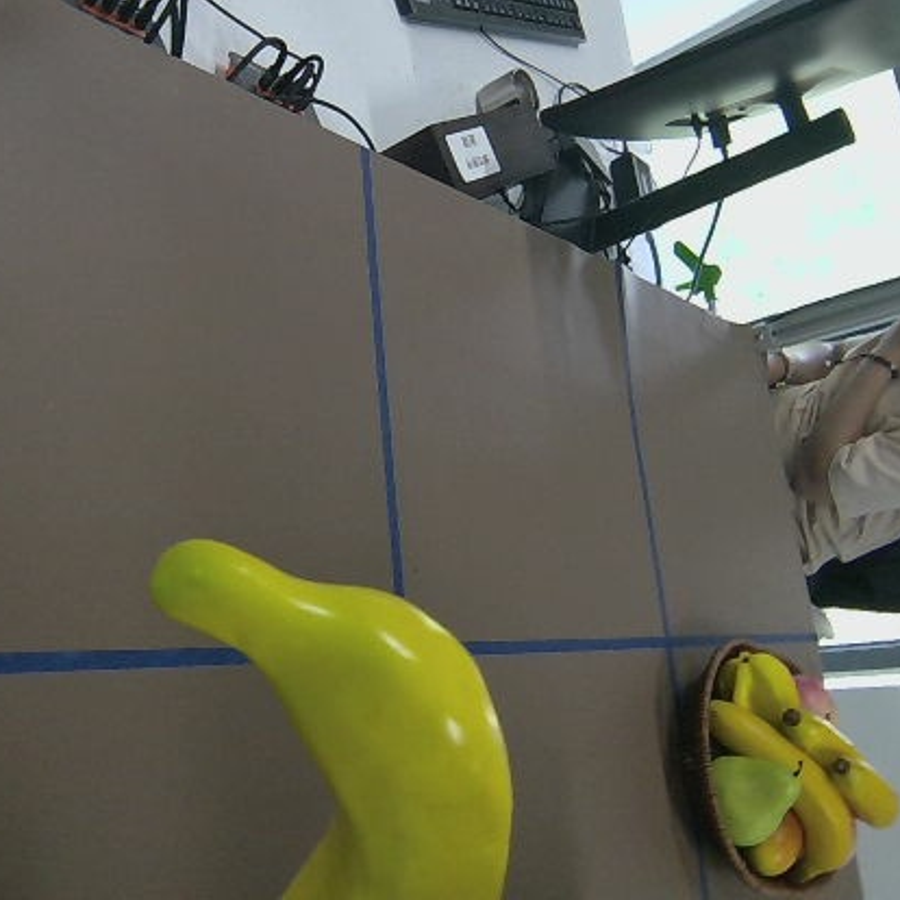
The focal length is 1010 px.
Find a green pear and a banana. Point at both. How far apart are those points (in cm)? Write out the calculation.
Green pear: at (755, 790), depth ≈ 95.4 cm
Banana: at (827, 822), depth ≈ 95.9 cm
Gap across the image ≈ 7.9 cm
Depth gap = 95.9 − 95.4 = 0.5 cm
Straight-line distance = √(gap across the image² + depth gap²) = √(7.9² + 0.5²) = 7.9 cm
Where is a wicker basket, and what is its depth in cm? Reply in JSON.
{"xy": [701, 748], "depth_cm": 99.8}
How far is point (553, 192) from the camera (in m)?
1.145
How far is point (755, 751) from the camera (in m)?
0.978
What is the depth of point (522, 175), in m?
1.075
